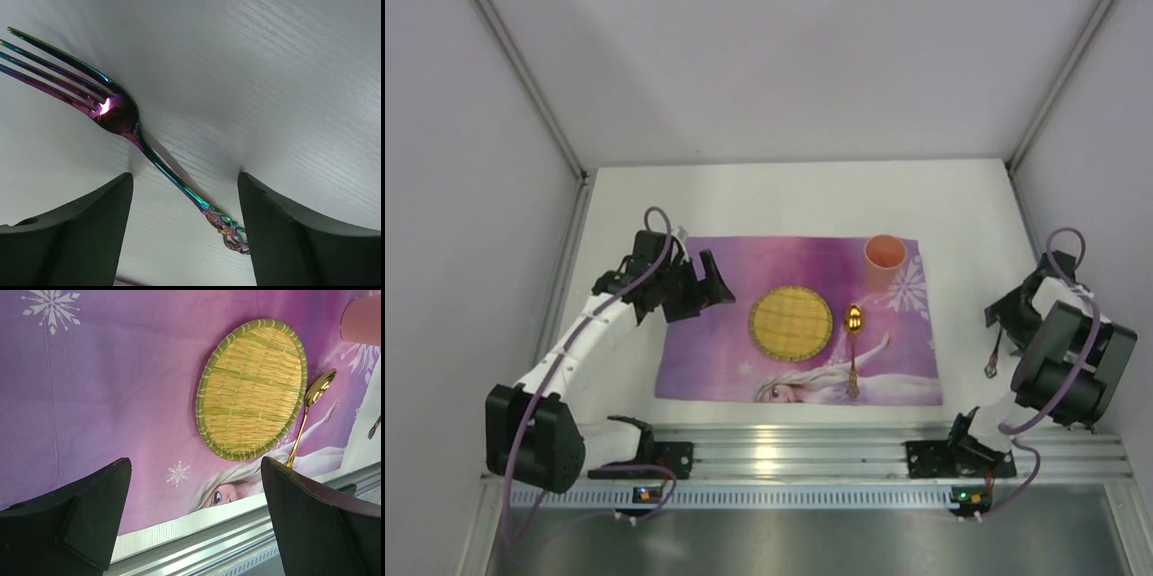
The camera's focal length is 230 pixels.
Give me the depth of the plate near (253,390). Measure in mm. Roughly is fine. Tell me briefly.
Approximately 303 mm.
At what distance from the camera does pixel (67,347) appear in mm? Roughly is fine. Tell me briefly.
Roughly 190 mm.
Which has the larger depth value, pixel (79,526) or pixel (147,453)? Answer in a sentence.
Pixel (147,453) is deeper.
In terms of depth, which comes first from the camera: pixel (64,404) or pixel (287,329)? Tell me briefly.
Pixel (64,404), I think.
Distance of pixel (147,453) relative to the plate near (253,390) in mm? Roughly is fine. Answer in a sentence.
It's about 158 mm.
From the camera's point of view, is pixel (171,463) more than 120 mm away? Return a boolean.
True
